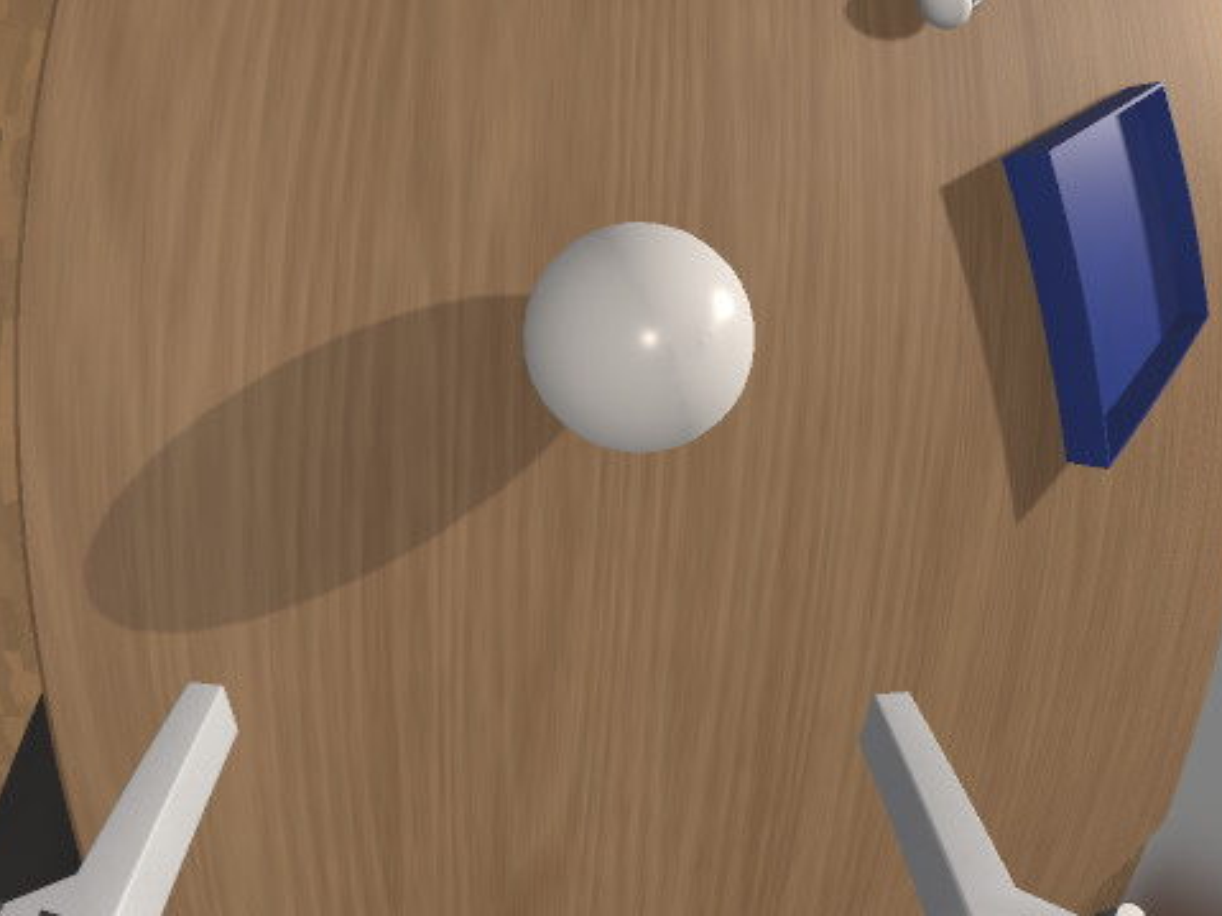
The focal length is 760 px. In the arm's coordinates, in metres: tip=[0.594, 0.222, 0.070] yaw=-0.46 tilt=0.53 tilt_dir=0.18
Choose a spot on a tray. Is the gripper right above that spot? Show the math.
Tray: at (1118, 264)
Spot straight below the gripper: (395, 564)
Offset right in the image ≈ 0.401 m
Offset up in the image ≈ 0.121 m
Image right, in the arm's axes = (cos(yaw), sin(yaw)) = (cos(-0.46), sin(-0.46)) = (0.896, -0.444)
Image up, in the arm's axes = (-sin(yaw), cos(yaw)) = (0.444, 0.896)
Move = offset right × image right + offset up × image up = 0.401 × (0.896, -0.444) + 0.121 × (0.444, 0.896) = (0.413, -0.070) m
New position = tip + move = (0.594, 0.222) + (0.413, -0.070) = (1.007, 0.152) m
Distance to move = √(0.413² + (-0.070)²) = 0.419 m
Lined up (within 0.02 m)? 0.419 ≥ 0.02, so no
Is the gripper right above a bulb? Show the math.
Bulb: at (947, 8)
Spot straight below the gripper: (395, 564)
Offset right in the image ≈ 0.209 m
Offset up in the image ≈ 0.200 m
Image right, in the arm's axes = (cos(yaw), sin(yaw)) = (cos(-0.46), sin(-0.46)) = (0.896, -0.444)
Image up, in the arm's axes = (-sin(yaw), cos(yaw)) = (0.444, 0.896)
Move = offset right × image right + offset up × image up = 0.209 × (0.896, -0.444) + 0.200 × (0.444, 0.896) = (0.276, 0.086) m
New position = tip + move = (0.594, 0.222) + (0.276, 0.086) = (0.870, 0.308) m
Distance to move = √(0.276² + 0.086²) = 0.289 m
Lined up (within 0.02 m)? 0.289 ≥ 0.02, so no
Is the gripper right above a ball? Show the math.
Ball: at (639, 338)
Spot straight below the gripper: (395, 564)
Offset right in the image ≈ 0.040 m
Offset up in the image ≈ 0.058 m
Image right, in the arm's axes = (cos(yaw), sin(yaw)) = (cos(-0.46), sin(-0.46)) = (0.896, -0.444)
Image up, in the arm's axes = (-sin(yaw), cos(yaw)) = (0.444, 0.896)
Move = offset right × image right + offset up × image up = 0.040 × (0.896, -0.444) + 0.058 × (0.444, 0.896) = (0.062, 0.034) m
New position = tip + move = (0.594, 0.222) + (0.062, 0.034) = (0.656, 0.256) m
Distance to move = √(0.062² + 0.034²) = 0.071 m
Lined up (within 0.02 m)? 0.071 ≥ 0.02, so no
